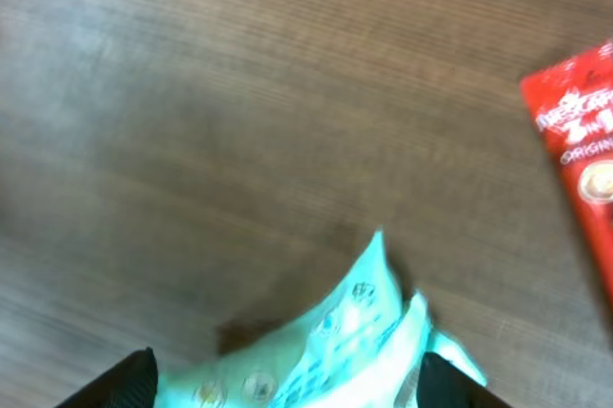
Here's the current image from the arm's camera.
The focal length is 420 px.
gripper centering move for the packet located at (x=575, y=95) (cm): right: 12, up: 5
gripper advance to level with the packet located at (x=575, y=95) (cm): 11
